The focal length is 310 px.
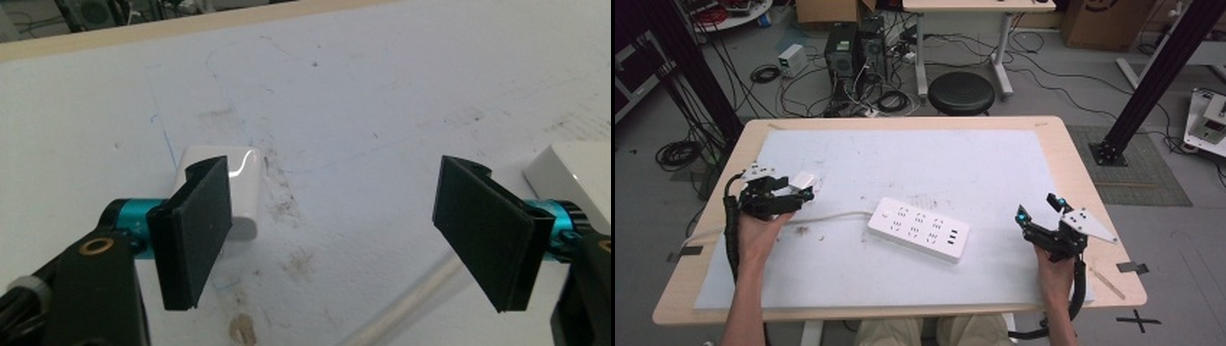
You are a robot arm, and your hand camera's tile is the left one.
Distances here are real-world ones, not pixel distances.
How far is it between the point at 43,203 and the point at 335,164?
181 millimetres

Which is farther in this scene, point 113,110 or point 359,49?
point 359,49

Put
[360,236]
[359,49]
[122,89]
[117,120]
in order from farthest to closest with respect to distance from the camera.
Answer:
[359,49]
[122,89]
[117,120]
[360,236]

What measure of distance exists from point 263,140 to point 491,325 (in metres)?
0.177

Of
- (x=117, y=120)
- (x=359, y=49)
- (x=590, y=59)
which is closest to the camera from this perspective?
(x=117, y=120)

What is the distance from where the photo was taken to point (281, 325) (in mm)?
153

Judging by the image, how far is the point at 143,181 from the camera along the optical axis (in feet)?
0.655

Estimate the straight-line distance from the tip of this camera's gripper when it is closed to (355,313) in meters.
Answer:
0.080

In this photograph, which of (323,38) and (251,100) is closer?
(251,100)

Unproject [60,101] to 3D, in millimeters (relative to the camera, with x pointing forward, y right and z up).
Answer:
(239, -189, 55)

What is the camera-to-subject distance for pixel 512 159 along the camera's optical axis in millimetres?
236

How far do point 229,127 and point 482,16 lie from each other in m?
0.354

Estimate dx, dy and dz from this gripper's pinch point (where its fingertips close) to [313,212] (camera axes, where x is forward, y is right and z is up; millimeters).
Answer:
(81, -5, -17)

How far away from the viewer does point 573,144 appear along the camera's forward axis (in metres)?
0.205

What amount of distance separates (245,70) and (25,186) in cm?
18.0

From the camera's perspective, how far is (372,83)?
0.283m

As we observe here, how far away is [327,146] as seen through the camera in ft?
0.755

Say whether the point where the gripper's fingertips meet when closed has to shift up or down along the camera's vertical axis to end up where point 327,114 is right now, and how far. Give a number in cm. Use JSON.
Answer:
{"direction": "up", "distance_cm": 5.4}

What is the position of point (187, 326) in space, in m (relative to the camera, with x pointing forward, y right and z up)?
(0.150, -0.057, -0.074)

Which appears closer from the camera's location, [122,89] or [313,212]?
[313,212]

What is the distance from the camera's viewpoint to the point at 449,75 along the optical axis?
11.82 inches

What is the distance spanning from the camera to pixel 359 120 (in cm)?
25.0

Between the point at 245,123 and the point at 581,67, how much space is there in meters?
0.358

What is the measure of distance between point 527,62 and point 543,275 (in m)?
0.249

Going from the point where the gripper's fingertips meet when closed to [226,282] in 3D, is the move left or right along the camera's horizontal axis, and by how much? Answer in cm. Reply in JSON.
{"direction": "left", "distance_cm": 5.1}

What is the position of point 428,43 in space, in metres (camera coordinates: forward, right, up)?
(0.335, 0.132, 0.139)

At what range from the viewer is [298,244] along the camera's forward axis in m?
0.181
